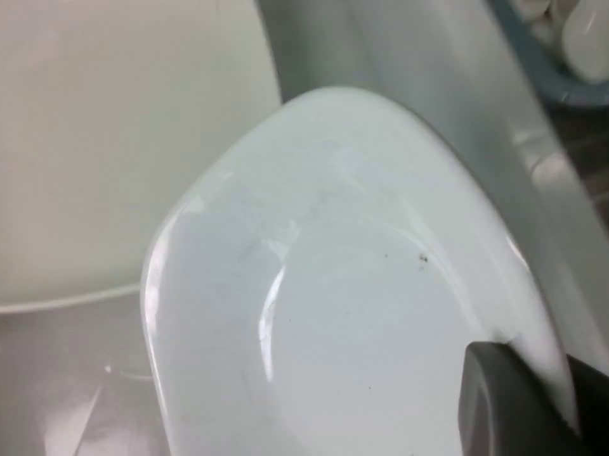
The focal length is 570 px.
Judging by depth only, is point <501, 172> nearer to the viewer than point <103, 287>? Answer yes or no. Yes
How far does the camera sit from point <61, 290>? Around 349 millimeters
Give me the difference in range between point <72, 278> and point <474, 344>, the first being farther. Around 238 millimeters
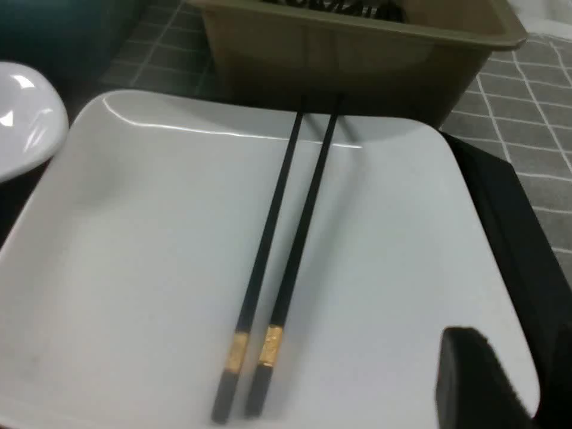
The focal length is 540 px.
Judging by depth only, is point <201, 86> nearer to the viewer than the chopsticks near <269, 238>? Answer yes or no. No
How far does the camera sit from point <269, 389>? Around 227 millimeters
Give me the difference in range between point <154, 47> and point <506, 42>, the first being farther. Around 134 millimeters
